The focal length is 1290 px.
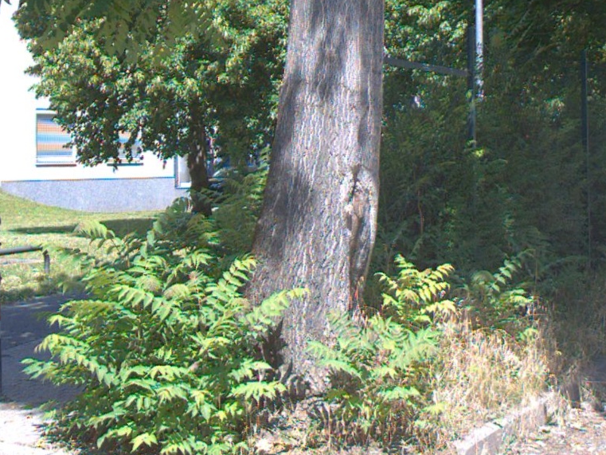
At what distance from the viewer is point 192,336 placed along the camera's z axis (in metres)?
5.96

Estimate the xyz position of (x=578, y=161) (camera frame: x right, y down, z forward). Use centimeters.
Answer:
(233, -53, 1096)

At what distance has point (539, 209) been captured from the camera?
9889 millimetres

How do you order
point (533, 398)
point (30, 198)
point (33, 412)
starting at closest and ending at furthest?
1. point (533, 398)
2. point (33, 412)
3. point (30, 198)

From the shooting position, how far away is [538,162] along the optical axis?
9933 millimetres

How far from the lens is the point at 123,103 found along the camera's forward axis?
72.0ft

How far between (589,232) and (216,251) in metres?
6.06

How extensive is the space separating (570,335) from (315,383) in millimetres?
2186

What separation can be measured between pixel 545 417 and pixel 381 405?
115 cm

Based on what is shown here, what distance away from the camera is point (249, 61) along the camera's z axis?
21742mm

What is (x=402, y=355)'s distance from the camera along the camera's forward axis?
5.98m

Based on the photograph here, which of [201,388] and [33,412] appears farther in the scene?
[33,412]

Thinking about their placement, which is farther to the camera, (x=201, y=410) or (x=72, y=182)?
(x=72, y=182)

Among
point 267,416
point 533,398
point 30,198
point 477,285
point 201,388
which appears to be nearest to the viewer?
point 201,388

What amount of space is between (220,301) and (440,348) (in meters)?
1.28

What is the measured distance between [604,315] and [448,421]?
383cm

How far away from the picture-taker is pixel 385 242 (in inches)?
297

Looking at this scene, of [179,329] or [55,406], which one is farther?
[55,406]

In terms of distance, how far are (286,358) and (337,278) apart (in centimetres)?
43

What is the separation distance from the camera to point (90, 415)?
20.8ft

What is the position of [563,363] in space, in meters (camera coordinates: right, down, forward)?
(1.44, 0.72, 7.26)

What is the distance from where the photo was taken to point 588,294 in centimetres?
933

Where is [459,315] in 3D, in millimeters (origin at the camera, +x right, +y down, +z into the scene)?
(832, 444, 6934)
